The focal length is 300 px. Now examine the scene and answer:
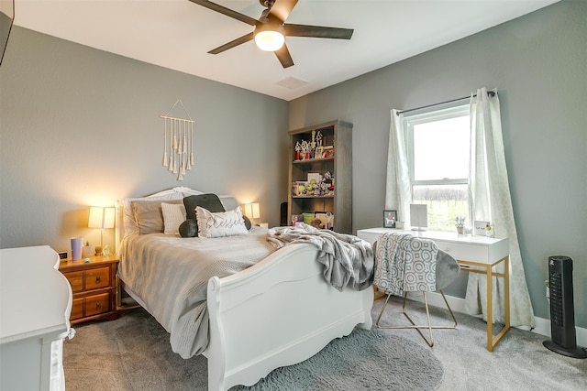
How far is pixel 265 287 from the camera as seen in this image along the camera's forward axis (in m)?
1.66

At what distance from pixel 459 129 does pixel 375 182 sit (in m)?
1.04

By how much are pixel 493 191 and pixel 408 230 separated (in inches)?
32.7

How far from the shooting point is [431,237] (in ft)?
8.21

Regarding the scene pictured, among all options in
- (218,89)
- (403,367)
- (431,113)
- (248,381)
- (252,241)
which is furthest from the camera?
(218,89)

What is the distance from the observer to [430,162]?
10.4 ft

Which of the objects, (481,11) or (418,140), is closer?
(481,11)

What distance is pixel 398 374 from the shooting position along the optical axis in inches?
71.6

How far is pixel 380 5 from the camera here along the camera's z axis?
2.33 m

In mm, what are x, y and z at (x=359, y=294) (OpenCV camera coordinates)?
(512, 773, 2328)

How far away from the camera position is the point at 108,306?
8.81 feet

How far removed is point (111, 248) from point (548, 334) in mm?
4052

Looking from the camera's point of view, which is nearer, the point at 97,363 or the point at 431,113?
the point at 97,363

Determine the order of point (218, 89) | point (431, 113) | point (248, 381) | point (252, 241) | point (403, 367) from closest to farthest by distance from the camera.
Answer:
point (248, 381) → point (403, 367) → point (252, 241) → point (431, 113) → point (218, 89)

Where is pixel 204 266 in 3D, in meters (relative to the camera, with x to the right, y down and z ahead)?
(-0.50, 0.39, 1.67)

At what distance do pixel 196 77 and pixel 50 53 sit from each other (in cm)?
144

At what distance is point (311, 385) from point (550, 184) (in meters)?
2.36

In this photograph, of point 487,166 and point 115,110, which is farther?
point 115,110

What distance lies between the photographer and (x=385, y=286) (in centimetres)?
216

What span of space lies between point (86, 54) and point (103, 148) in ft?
3.13

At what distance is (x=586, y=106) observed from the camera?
7.23 ft

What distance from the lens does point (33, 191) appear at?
2.74 metres

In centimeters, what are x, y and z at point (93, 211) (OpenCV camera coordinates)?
(-192, 15, 286)
